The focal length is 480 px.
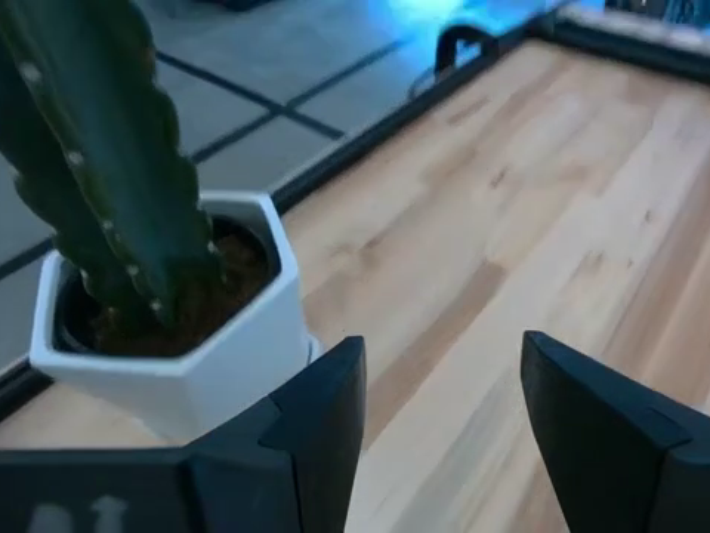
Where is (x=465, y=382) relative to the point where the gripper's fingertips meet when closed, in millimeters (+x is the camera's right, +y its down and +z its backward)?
(65, 69, -255)

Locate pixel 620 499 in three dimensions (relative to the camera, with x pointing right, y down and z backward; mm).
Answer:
(37, 33, -63)

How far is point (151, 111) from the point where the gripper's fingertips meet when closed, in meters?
0.153

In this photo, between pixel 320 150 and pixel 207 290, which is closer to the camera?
pixel 207 290

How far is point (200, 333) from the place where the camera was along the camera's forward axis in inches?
10.24

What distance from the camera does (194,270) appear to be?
25.8 cm

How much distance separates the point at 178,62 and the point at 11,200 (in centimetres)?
128.3

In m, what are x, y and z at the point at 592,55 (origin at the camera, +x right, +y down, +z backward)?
(0.378, -0.336, -0.731)

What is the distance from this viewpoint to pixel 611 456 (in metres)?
0.065

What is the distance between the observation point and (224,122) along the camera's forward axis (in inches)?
92.51

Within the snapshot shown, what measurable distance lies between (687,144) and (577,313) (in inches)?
13.04

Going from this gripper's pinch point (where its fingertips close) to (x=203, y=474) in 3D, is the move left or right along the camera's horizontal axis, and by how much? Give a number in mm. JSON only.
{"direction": "left", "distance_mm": 32}

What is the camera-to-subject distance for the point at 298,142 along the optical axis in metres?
2.180

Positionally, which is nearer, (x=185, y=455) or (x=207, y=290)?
(x=185, y=455)

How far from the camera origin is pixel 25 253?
5.788 feet

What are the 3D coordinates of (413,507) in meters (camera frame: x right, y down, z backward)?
(0.038, 0.156, -0.305)

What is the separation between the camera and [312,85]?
2551mm

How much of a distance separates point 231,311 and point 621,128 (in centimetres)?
55.9

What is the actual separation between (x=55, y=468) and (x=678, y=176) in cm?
63.0

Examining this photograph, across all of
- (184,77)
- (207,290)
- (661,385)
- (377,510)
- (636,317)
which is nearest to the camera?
(207,290)

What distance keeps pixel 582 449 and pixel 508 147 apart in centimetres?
55.0

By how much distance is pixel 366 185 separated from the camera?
1.759ft

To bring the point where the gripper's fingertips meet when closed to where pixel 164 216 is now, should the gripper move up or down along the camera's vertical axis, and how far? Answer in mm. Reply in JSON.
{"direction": "up", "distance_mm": 43}

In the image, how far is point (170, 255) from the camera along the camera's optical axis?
0.242 m

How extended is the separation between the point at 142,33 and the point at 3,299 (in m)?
1.794

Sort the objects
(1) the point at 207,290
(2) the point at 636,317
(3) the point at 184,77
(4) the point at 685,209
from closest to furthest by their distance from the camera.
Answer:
(1) the point at 207,290 → (2) the point at 636,317 → (4) the point at 685,209 → (3) the point at 184,77
